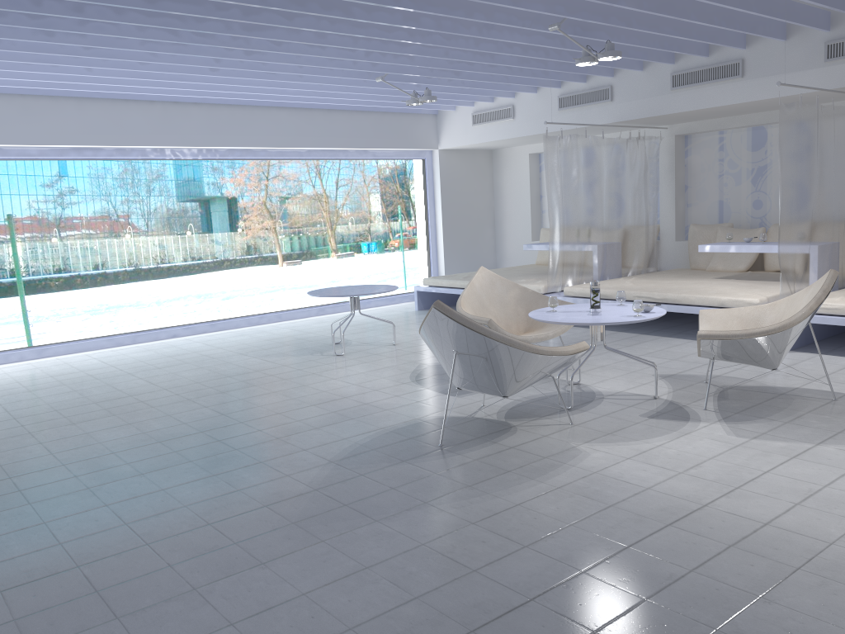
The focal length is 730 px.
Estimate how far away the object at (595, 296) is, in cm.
452.3
